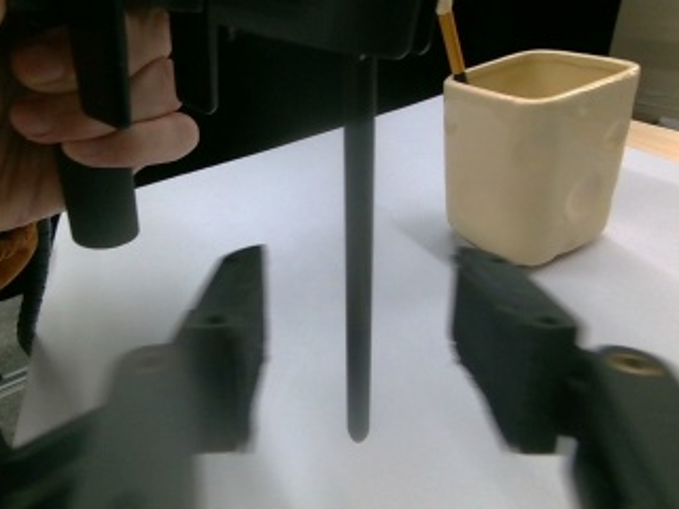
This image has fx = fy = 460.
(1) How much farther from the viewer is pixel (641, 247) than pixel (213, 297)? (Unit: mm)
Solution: Looks like 216 mm.
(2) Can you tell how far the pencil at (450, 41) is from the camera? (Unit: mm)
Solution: It's 272 mm away.
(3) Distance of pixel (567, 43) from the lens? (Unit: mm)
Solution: Close to 1080 mm.
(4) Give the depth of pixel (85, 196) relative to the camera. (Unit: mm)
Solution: Pixel (85, 196) sits about 154 mm away.
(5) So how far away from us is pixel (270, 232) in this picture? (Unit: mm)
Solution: I'd estimate 383 mm.
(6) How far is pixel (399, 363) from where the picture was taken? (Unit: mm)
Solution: Roughly 248 mm.
